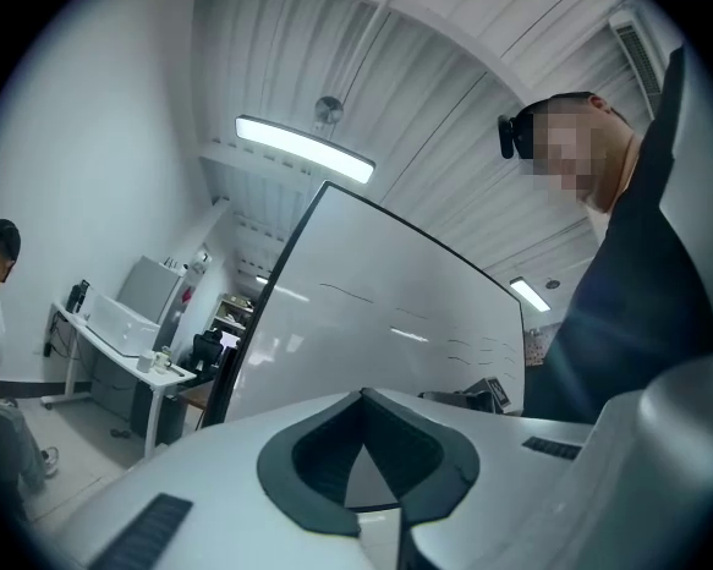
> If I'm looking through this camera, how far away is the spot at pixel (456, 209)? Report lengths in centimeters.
It's roughly 176.9 cm from the lens.
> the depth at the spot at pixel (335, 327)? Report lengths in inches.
About 16.3 in from the camera.
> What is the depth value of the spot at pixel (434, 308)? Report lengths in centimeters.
Close to 55.2 cm.
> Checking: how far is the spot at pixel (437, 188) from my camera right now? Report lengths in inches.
Somewhere near 65.0 in.
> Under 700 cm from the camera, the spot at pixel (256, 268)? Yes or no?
Yes.
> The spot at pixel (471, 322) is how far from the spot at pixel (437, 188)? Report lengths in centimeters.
157.1 cm
